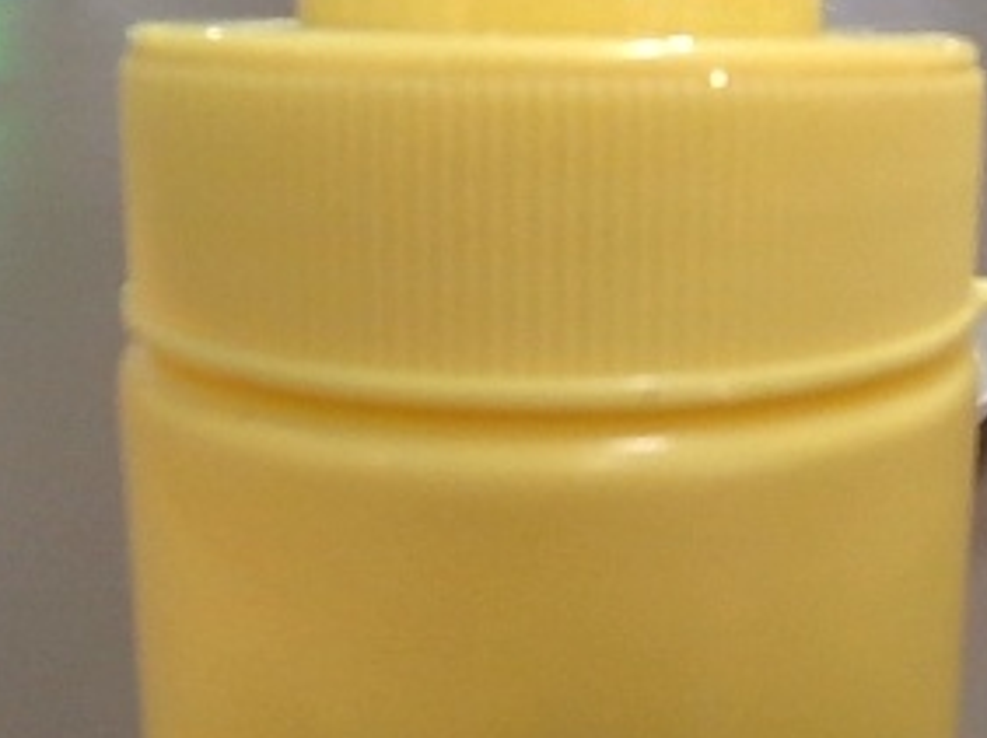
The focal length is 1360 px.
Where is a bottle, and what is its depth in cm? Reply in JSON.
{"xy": [551, 372], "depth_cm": 8.2}
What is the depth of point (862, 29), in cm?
107.0
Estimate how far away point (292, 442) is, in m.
0.083
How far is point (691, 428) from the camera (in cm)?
8.4
